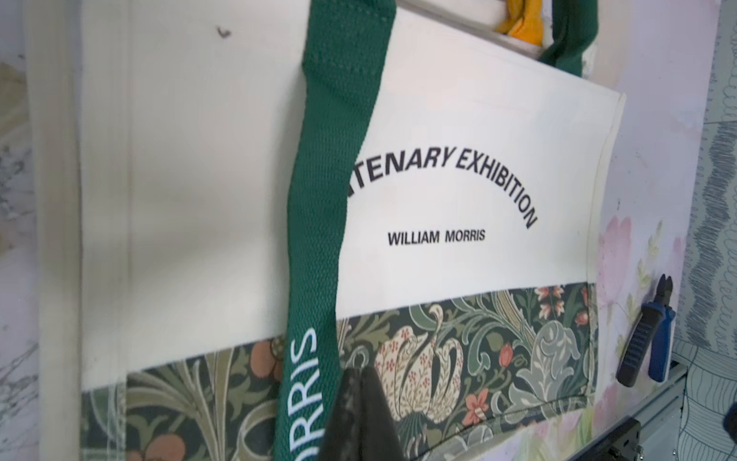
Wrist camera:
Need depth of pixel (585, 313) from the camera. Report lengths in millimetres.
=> 280
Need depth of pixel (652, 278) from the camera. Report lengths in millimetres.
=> 457
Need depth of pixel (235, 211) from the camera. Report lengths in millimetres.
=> 125
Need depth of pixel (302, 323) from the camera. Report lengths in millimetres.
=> 148
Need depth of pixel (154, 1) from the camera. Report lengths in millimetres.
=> 97
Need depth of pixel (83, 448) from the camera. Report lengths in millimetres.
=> 110
